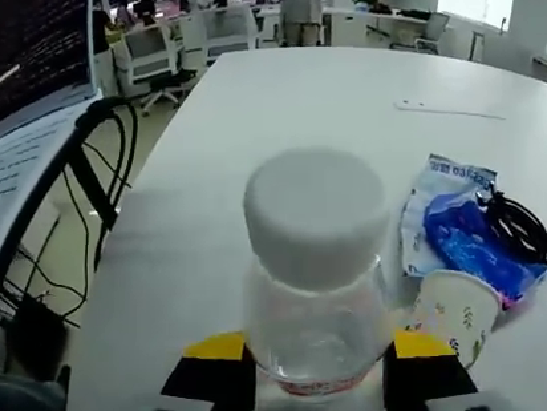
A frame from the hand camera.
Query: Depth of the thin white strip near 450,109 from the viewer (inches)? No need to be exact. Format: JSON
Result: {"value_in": 19}
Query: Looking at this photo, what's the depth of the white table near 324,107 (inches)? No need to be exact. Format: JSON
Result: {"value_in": 20}
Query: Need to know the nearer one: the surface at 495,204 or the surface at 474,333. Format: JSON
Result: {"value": "surface at 474,333"}
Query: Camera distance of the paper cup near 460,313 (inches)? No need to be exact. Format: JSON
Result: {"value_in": 5}
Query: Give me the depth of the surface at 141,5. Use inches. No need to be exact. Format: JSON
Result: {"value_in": 71}
